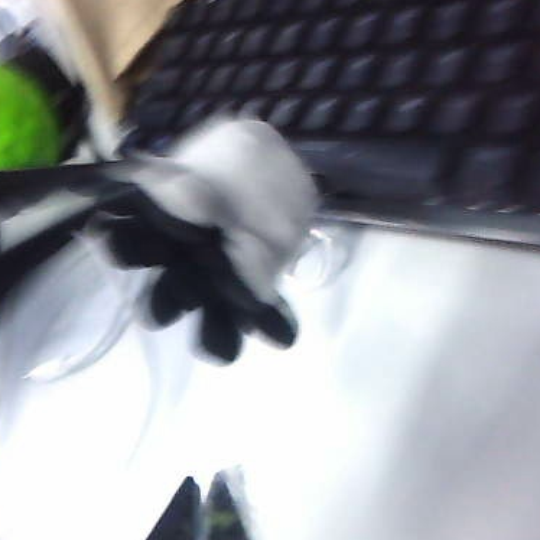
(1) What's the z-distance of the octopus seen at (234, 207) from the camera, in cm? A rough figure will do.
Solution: 18
